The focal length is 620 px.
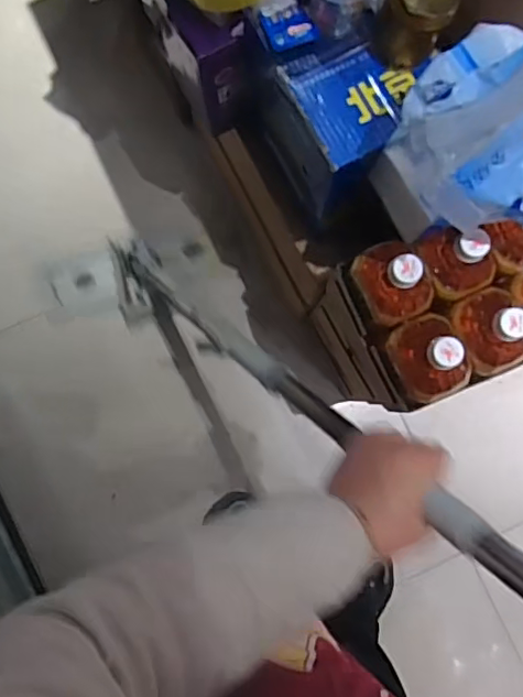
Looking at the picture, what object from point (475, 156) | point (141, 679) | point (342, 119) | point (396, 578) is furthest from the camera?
point (396, 578)

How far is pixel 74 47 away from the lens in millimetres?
1230

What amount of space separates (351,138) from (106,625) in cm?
49.1

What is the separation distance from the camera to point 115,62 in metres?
1.23

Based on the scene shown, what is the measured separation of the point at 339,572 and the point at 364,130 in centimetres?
41.7

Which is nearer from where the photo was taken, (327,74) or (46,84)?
(327,74)

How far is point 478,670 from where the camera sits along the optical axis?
1168 mm

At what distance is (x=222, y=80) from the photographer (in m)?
0.74

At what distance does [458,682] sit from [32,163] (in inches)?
50.83

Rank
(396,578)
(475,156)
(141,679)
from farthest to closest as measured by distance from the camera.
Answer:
1. (396,578)
2. (475,156)
3. (141,679)

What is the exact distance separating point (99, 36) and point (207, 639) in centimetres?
120.9

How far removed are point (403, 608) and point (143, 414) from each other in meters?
0.62

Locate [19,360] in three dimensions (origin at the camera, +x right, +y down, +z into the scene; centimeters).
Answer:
(-48.9, 2.4, 124.1)

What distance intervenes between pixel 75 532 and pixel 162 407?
287 millimetres

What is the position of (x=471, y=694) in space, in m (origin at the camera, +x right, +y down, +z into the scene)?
(0.386, 0.635, 1.153)

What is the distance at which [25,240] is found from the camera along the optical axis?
1.25m

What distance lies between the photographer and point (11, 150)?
4.086 ft

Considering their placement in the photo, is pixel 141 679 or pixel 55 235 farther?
pixel 55 235

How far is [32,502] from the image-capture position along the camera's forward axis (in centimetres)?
120.9

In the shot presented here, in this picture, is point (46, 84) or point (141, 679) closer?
point (141, 679)

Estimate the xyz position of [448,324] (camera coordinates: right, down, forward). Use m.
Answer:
(0.200, -0.026, 0.662)

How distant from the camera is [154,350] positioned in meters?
1.22

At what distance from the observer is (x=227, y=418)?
1.24m
